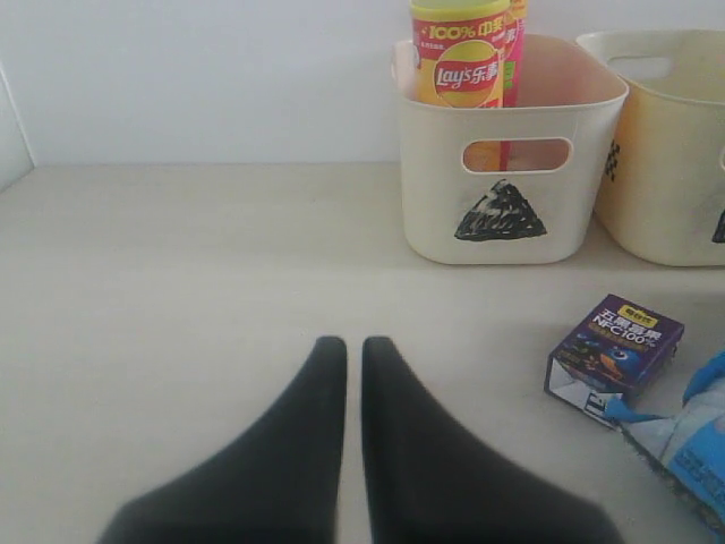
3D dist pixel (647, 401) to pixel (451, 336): 130 mm
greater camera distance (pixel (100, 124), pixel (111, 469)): pixel (100, 124)
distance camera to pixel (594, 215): 551 mm
